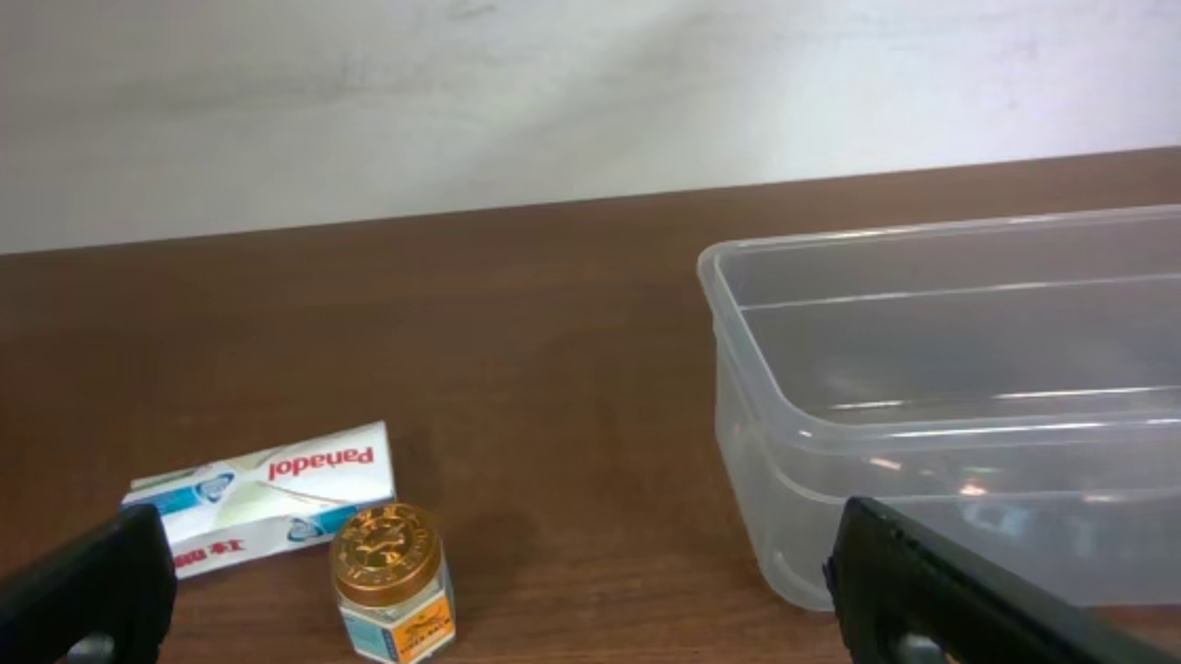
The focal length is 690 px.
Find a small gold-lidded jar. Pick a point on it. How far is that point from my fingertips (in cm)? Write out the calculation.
Where the fingertips would meet: at (502, 539), depth ≈ 9.5 cm
Small gold-lidded jar: at (391, 572), depth ≈ 23.5 cm
Forward = object depth − fingertip depth = 23.5 − 9.5 = 14.0 cm
Right of the fingertips ≈ -4.0 cm
Down from the fingertips ≈ 6.1 cm
Straight-line distance = √(forward² + right² + down²) = √(14.0² + (-4.0)² + 6.1²) = 15.8 cm
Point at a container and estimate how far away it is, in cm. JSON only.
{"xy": [950, 355], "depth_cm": 32.4}
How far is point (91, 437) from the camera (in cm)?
39.9
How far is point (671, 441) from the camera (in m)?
0.35
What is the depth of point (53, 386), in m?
0.45
